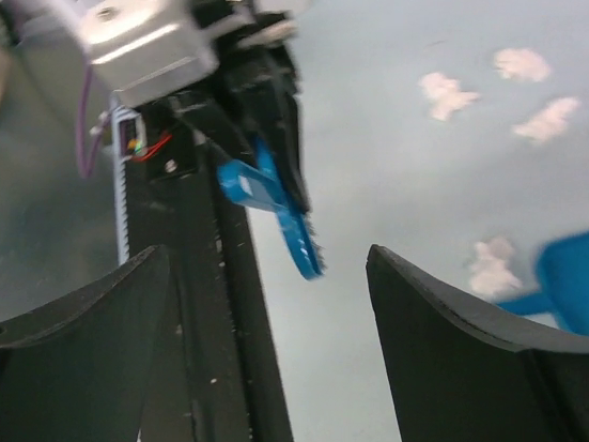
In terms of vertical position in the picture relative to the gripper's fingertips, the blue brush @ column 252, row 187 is further up.
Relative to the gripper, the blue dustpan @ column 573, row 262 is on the right.
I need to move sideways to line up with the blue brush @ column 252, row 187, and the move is 0.3 inches left.
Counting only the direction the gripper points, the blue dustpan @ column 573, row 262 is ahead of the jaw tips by 5.9 inches.
